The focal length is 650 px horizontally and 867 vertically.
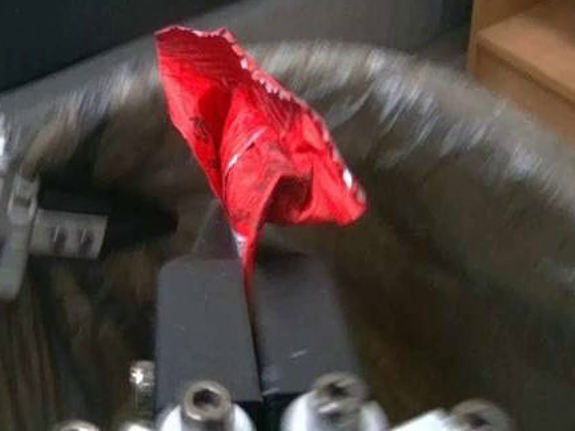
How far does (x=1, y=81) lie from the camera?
73.4 centimetres

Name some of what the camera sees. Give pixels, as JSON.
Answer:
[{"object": "crumpled red wrapper", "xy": [258, 149]}]

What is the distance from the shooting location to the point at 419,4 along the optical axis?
1.074m

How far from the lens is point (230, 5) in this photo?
0.852 metres

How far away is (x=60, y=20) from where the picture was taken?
74.3cm

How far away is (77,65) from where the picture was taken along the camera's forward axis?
0.774m

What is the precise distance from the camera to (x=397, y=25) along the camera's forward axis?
1.064 meters
